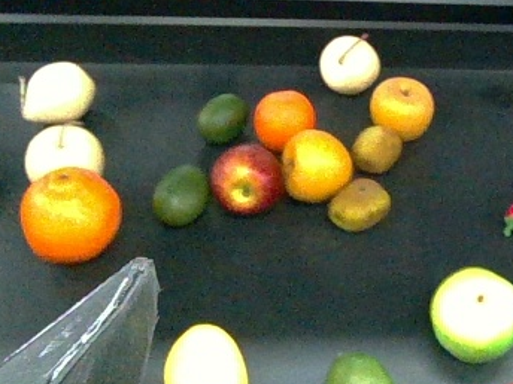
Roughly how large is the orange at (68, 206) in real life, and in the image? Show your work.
Physical size ≈ 9.6 cm
Edge pixels: (56, 170), (86, 259)
Size in the image = √((86 - 56)² + (259 - 170)²) = 94 px
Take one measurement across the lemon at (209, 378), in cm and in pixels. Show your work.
Physical size ≈ 6.8 cm
Edge pixels: (164, 378), (248, 378)
Size in the image = 248 - 164 = 84 px
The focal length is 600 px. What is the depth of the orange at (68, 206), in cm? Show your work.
Distance from the camera = focal length × physical size / size in the image = 600 × 9.6 / 94 = 61.3 cm
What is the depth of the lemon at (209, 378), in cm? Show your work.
Distance from the camera = focal length × physical size / size in the image = 600 × 6.8 / 84 = 48.6 cm
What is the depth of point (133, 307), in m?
0.089
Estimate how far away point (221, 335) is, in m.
0.516
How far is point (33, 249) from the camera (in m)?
0.599
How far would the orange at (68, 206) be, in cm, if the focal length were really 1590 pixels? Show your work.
Distance from the camera = focal length × physical size / size in the image = 1590 × 9.6 / 94 = 162.4 cm
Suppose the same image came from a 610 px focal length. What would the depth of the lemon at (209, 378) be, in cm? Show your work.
Distance from the camera = focal length × physical size / size in the image = 610 × 6.8 / 84 = 49.4 cm
